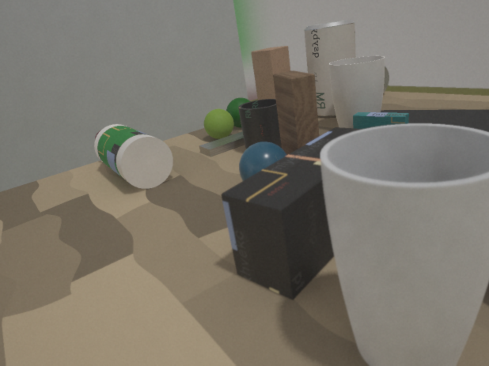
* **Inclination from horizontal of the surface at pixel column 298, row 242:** 90°
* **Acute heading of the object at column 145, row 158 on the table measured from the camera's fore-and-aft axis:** 31°
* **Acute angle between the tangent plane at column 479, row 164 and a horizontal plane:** 88°
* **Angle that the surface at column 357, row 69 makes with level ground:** 89°
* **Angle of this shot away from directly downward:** 67°
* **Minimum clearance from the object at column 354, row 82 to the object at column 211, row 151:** 9.0 centimetres
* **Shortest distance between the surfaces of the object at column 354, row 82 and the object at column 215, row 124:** 13.0 centimetres
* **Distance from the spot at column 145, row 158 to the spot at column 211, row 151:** 9.1 centimetres
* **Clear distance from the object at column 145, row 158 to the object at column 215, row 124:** 8.4 centimetres
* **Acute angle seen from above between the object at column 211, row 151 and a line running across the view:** 35°
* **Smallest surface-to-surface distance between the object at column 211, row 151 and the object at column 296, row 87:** 9.7 centimetres
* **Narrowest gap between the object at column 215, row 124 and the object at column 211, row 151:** 1.2 centimetres
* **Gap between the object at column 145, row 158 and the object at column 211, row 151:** 5.6 centimetres
